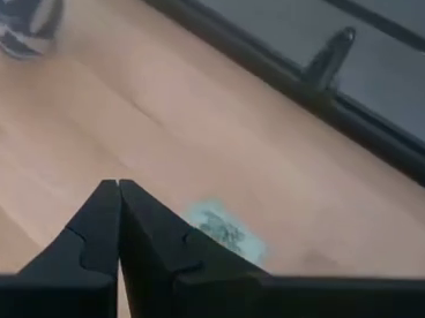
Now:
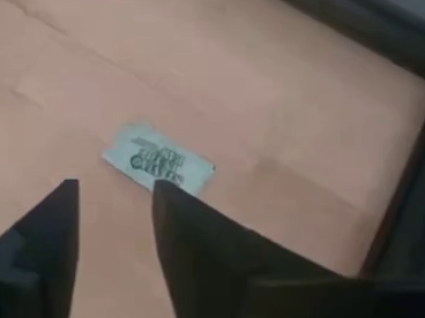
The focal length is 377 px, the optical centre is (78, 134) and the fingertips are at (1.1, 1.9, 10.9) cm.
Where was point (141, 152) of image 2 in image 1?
[208, 222]
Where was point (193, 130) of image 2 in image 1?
[253, 215]
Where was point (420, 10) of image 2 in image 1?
out of view
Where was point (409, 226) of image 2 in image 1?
out of view
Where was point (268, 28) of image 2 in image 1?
[321, 147]
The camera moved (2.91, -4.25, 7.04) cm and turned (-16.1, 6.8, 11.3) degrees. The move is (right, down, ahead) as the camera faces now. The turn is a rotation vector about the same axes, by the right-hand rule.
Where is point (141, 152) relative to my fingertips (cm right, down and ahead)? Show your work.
In image 1: (208, 222)
Lens distortion: small
Corrected for the turn = (208, 222) rotated by (16.1, -6.8, -11.3) degrees = (162, 93)
Parallax in y = 93 − 152 = -59 px
Pixels from centre = 93 − 134 = -41 px
Depth = (focal length × move down − pixels from centre × move ahead) ÷ parallax = (377 × (-4.25) − (-41) × 7.04) ÷ (-59) = (-1602.25 − (-288.64)) ÷ (-59) = -1313.61 ÷ (-59) = 22.3 cm
Right of the camera = (x − centre x) × depth ÷ focal length = (141 − 78) × 22.3 ÷ 377 = 3.7 cm
Down from the camera = (y − centre y) × depth ÷ focal length = (152 − 134) × 22.3 ÷ 377 = 1.1 cm
From the fingertips = (right, down, depth) − fingertips = (3.7, 1.1, 22.3) − (1.1, 1.9, 10.9) = (2.6, -0.8, 11.4) cm
Between the fingers? no
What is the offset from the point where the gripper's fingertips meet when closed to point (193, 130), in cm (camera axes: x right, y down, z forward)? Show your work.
In image 1: (253, 215)
Lens distortion: small
Corrected for the turn = (253, 215) rotated by (16.1, -6.8, -11.3) degrees = (202, 78)
Parallax in y = 78 − 130 = -52 px
Pixels from centre = 78 − 134 = -56 px
Depth = (focal length × move down − pixels from centre × move ahead) ÷ parallax = (377 × (-4.25) − (-56) × 7.04) ÷ (-52) = (-1602.25 − (-394.24)) ÷ (-52) = -1208.01 ÷ (-52) = 23.2 cm
Right of the camera = (x − centre x) × depth ÷ focal length = (193 − 78) × 23.2 ÷ 377 = 7.1 cm
Down from the camera = (y − centre y) × depth ÷ focal length = (130 − 134) × 23.2 ÷ 377 = -0.2 cm
From the fingertips = (right, down, depth) − fingertips = (7.1, -0.2, 23.2) − (1.1, 1.9, 10.9) = (6.0, -2.1, 12.3) cm
Between the fingers? no
